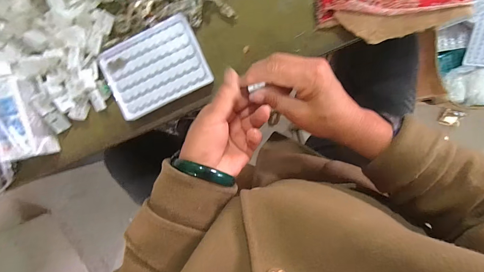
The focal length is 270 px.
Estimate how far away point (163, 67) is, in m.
0.351
